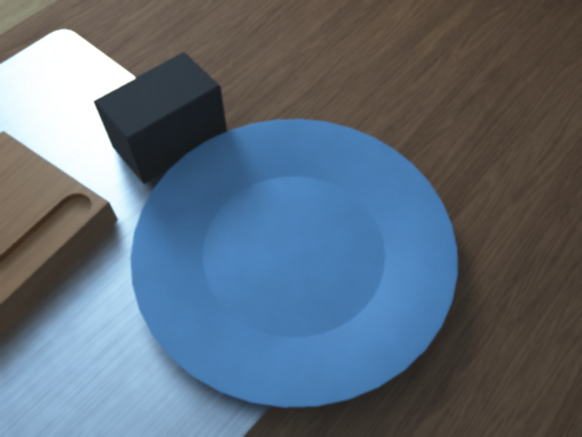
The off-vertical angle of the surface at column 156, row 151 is 0°.
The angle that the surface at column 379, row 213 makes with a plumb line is 73°.
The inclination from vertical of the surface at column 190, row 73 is 90°.
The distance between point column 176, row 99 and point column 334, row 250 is 18 centimetres.
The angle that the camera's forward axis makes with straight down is 32°.
